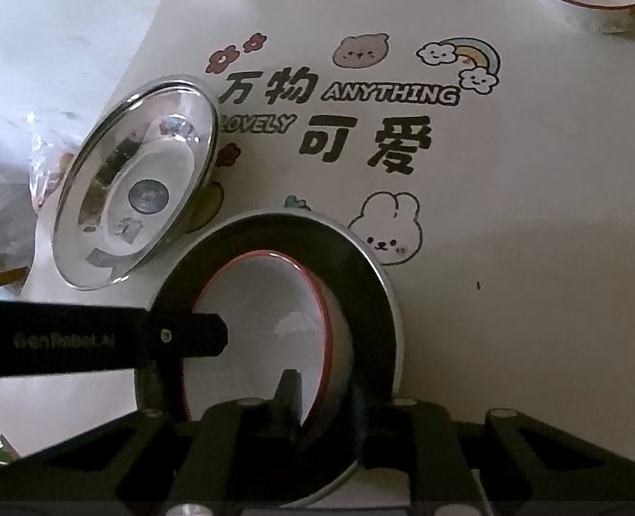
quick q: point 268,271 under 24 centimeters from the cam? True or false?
True.

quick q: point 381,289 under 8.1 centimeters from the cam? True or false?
False.

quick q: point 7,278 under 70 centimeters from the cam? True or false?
False.

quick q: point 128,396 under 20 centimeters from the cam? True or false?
False.

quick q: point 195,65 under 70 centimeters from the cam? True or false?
True.

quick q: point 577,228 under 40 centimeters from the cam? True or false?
True.

